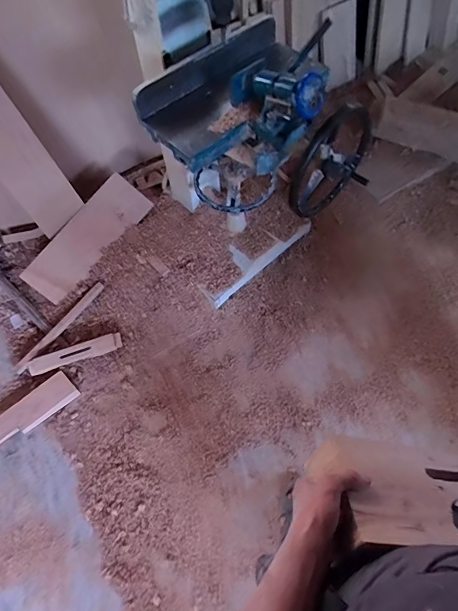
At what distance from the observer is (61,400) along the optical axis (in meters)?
1.463

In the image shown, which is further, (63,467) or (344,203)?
(344,203)

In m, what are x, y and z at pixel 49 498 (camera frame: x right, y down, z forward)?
(-0.613, 0.658, 1.283)

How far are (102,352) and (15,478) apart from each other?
52.0 cm

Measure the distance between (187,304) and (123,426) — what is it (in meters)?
0.549

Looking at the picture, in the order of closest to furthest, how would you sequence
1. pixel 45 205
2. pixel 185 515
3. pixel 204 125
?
pixel 204 125
pixel 185 515
pixel 45 205

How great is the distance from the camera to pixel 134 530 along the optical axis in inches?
50.23

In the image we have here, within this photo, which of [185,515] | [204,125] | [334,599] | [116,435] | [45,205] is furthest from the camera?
[45,205]

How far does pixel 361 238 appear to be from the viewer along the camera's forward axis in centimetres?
170.9

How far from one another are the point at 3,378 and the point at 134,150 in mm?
1223

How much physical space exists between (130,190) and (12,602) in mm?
1526

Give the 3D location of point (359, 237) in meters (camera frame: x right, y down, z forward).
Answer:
(0.593, -0.312, 1.713)

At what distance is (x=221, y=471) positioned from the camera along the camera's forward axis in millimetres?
1362

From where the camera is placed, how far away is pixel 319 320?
1.599 metres

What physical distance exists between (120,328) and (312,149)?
41.98 inches

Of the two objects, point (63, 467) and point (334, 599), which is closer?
point (334, 599)

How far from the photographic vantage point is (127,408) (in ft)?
4.871

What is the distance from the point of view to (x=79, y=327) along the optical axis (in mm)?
1584

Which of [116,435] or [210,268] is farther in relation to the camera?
[210,268]

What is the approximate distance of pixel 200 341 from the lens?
159.2 cm

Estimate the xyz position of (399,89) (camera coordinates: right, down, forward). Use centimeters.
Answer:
(83.4, -106.0, 184.1)

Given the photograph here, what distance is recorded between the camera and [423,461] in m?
0.582

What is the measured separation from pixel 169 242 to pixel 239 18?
1008mm
